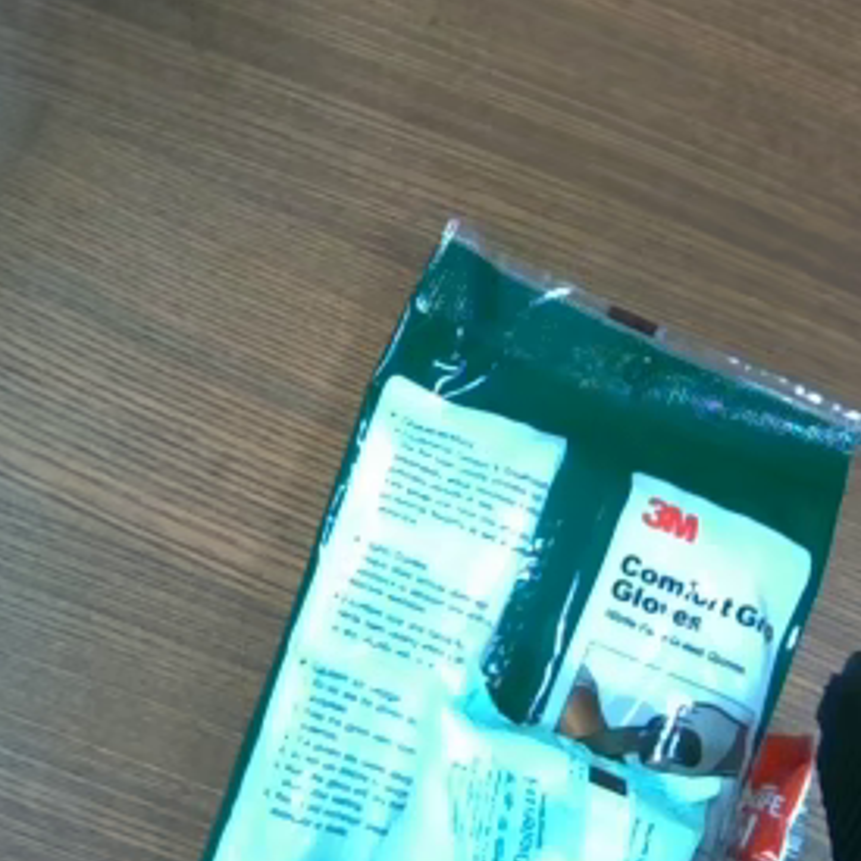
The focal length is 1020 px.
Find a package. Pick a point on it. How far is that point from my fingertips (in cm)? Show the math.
Where the fingertips would meet: at (285, 720), depth ≈ 9.5 cm
Package: at (558, 593), depth ≈ 26.6 cm
Ahead = object depth − fingertip depth = 26.6 − 9.5 = 17.1 cm
Right of the fingertips ≈ 7.0 cm
Down from the fingertips ≈ 2.7 cm
Total distance = √(ahead² + right² + down²) = √(17.1² + 7.0² + 2.7²) = 18.7 cm
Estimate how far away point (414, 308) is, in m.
0.28
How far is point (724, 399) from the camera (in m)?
0.29
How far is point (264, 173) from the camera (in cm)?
29.5
